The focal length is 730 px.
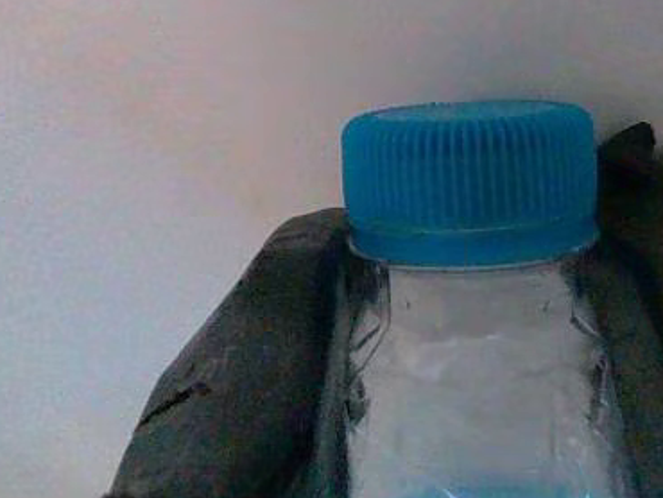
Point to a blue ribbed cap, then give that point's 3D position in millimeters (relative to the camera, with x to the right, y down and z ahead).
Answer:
[470, 183], at (14, -7, 74)

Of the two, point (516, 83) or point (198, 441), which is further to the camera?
point (516, 83)

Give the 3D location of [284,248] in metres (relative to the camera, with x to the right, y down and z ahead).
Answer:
(-0.005, 0.000, 0.082)

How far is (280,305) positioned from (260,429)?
1.4 cm

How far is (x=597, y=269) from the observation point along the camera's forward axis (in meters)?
0.07

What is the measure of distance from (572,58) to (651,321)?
4.1 centimetres

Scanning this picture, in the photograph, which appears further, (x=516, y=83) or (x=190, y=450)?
(x=516, y=83)

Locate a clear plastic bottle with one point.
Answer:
(470, 477)

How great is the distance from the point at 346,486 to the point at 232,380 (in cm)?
2.6

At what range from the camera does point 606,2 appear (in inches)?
3.42

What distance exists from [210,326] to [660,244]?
46mm

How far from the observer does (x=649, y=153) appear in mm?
85

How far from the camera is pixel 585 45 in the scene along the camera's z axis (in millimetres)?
90

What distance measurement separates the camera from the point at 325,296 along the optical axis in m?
0.07

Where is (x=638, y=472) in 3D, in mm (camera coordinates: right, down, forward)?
(27, 20, 63)

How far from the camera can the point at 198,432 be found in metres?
0.06

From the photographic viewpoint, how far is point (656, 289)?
2.64 inches

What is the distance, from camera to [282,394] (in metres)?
0.07
